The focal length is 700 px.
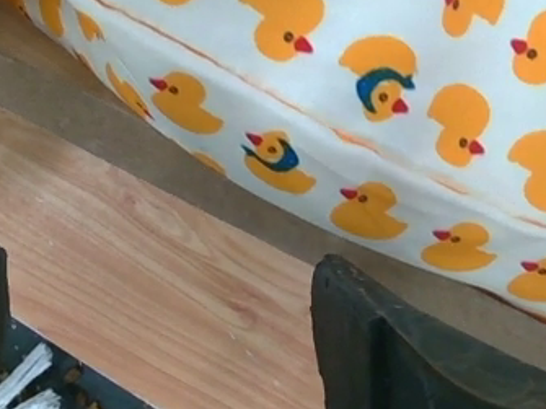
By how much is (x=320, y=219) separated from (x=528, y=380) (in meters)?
0.07

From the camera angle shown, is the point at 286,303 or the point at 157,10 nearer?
the point at 157,10

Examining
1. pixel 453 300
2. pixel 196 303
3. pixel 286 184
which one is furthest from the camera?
pixel 196 303

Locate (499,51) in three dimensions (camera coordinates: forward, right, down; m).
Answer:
(0.144, 0.045, -0.031)

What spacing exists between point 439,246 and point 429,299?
0.02 metres

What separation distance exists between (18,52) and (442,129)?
0.328ft

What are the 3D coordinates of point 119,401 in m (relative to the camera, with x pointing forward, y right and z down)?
(0.333, -0.074, 0.095)

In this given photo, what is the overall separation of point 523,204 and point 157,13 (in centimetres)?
8.4

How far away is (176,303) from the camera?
31.3 cm

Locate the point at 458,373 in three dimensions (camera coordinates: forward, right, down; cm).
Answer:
(8.4, 2.1, 1.9)

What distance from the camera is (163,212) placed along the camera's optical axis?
311 mm

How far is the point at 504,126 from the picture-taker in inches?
5.84

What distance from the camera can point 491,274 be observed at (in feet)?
0.53

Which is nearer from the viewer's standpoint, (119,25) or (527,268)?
(119,25)

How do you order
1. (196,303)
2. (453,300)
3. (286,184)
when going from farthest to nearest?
1. (196,303)
2. (453,300)
3. (286,184)

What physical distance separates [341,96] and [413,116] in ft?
0.05

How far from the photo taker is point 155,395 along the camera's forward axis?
314mm

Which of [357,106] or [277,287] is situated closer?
[357,106]

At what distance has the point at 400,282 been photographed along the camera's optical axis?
0.550 feet

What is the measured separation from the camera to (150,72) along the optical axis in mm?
130

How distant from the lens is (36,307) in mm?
309

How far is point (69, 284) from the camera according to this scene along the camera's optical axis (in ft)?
1.02

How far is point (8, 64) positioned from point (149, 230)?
0.16m
